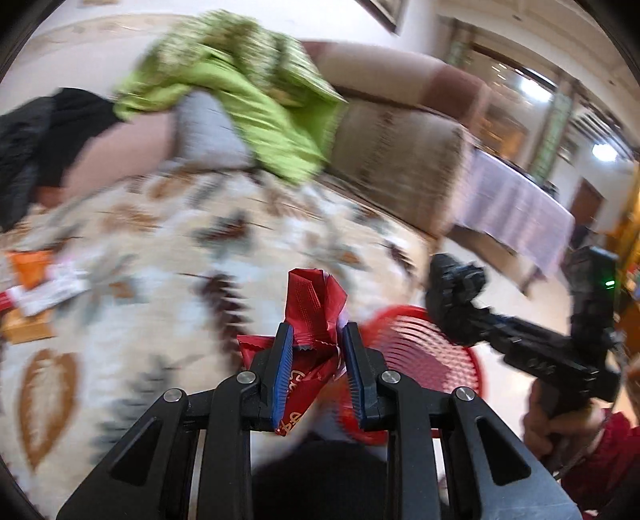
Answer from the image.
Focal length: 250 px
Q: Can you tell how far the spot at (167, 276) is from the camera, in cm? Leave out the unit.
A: 30.0
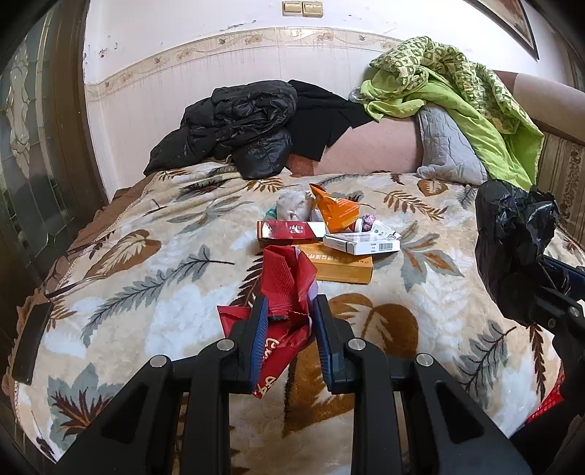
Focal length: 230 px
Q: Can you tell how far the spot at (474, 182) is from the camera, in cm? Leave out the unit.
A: 52.3
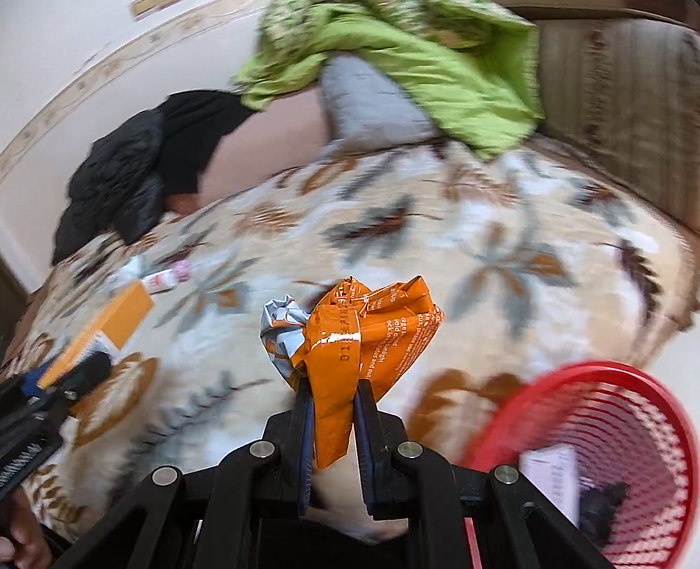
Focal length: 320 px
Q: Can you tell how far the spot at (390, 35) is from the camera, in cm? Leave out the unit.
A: 55.4
